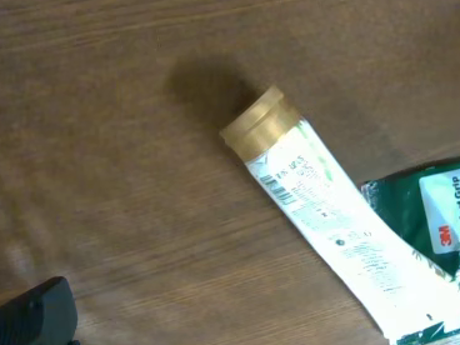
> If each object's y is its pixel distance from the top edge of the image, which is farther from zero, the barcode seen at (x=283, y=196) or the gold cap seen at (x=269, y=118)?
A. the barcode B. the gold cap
A
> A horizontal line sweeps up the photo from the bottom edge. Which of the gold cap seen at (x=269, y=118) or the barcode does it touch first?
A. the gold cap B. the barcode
B
